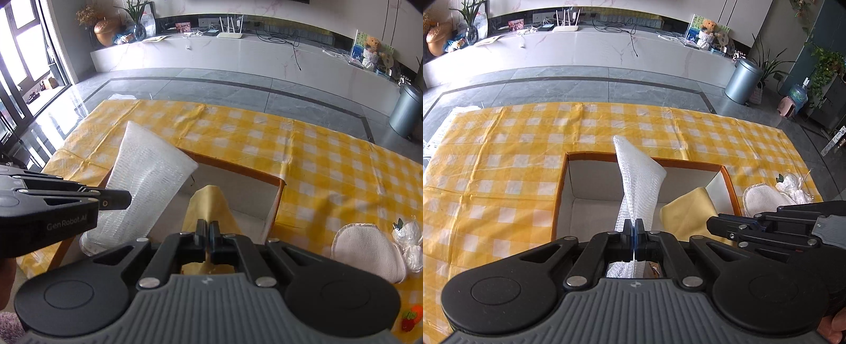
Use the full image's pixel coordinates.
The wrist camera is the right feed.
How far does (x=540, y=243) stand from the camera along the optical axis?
25.8 centimetres

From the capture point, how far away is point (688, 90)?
1451mm

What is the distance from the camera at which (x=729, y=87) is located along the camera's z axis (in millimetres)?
1536

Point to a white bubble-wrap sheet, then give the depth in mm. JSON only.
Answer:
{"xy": [638, 180], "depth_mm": 152}

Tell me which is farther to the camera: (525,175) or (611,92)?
(611,92)

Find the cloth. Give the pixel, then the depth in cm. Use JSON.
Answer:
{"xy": [690, 212], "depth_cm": 20.1}

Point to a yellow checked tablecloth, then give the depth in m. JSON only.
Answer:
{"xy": [502, 159], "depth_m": 0.325}

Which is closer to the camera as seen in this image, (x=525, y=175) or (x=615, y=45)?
(x=525, y=175)

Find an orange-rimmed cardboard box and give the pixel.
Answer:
(563, 190)

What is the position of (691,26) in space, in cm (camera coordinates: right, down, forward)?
(50.7, -134.3, 134.1)

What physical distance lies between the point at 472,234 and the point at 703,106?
150.2 centimetres

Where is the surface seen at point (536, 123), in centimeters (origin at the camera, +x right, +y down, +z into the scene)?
(-22.1, -12.1, 39.2)

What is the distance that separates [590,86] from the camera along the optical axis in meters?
1.224

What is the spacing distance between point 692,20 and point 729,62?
517mm

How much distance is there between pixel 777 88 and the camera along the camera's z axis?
1.922 m

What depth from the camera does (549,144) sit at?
365 millimetres

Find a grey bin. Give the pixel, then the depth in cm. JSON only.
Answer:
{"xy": [743, 79], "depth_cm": 138.4}

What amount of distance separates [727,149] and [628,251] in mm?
449

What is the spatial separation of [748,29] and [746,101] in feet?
2.660

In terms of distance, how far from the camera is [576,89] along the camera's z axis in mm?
1182

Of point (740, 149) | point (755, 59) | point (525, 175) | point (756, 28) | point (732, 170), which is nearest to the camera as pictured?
point (525, 175)

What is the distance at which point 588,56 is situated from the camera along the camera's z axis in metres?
1.328
